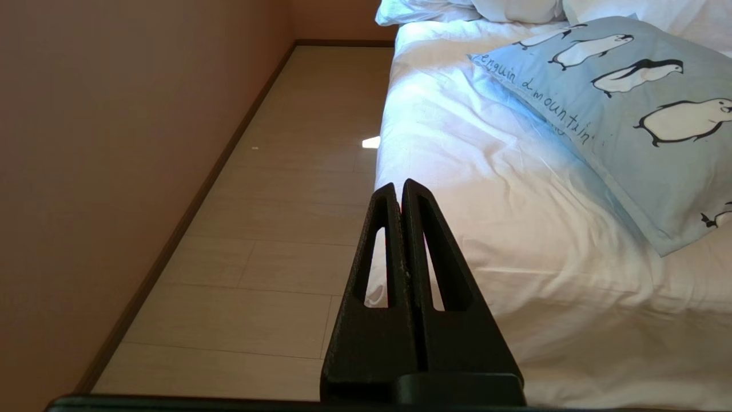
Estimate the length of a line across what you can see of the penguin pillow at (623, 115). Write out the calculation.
Physical span ≈ 25.5 cm
Edges: (582, 156), (696, 44)
Span in pixels = sqrt((696 - 582)^2 + (156 - 44)^2) = 160 px
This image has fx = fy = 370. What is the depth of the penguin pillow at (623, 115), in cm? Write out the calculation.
Depth = focal length * physical span / span in pixels = 370 * 25.5 / 160 = 59.0 cm
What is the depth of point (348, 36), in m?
2.570
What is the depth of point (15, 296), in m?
0.743
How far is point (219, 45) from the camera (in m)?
1.524
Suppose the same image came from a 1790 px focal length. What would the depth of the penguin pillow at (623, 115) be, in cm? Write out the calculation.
Depth = focal length * physical span / span in pixels = 1790 * 25.5 / 160 = 285.3 cm
